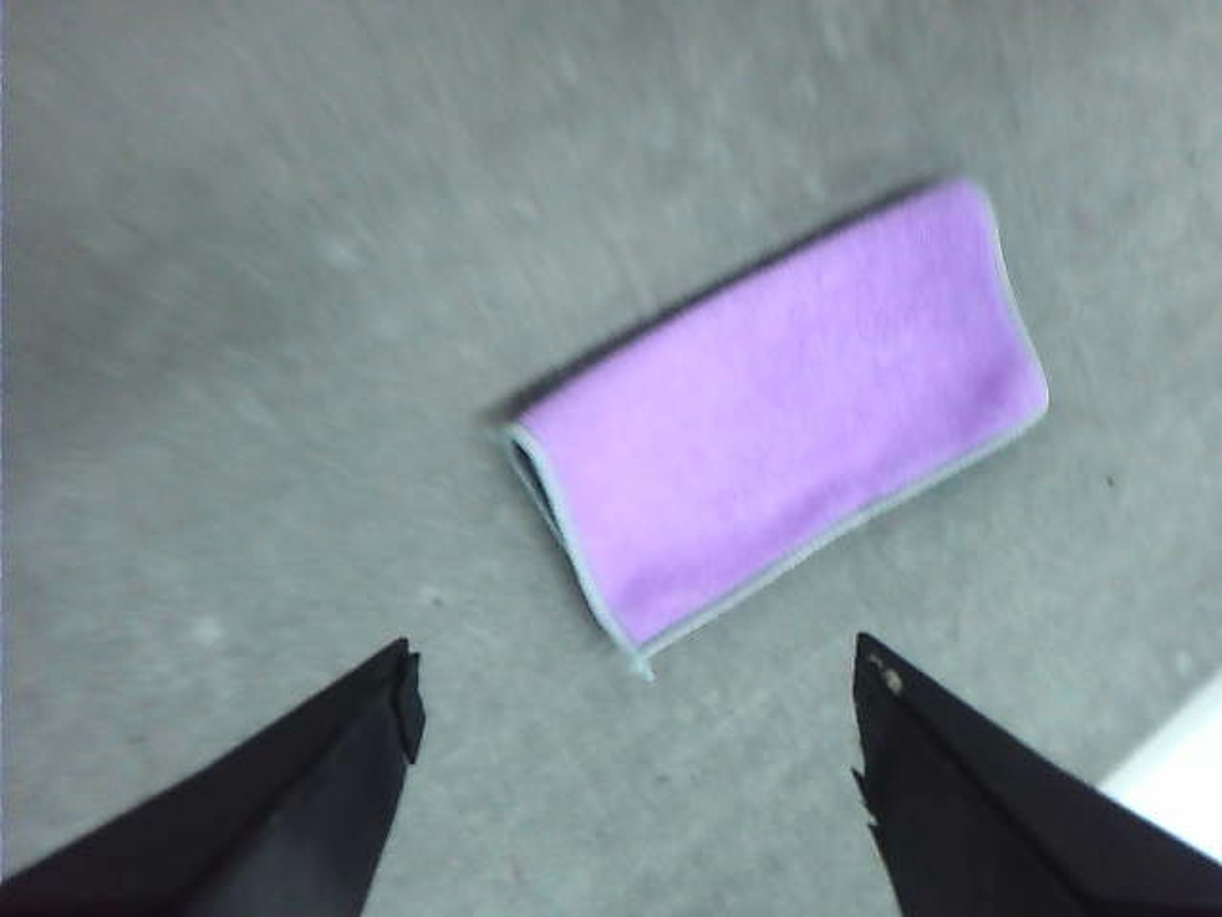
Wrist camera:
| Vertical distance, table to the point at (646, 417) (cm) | 1.5 |
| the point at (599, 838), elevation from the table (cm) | 0.0 |
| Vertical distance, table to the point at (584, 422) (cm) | 2.0 |
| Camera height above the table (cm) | 34.8 |
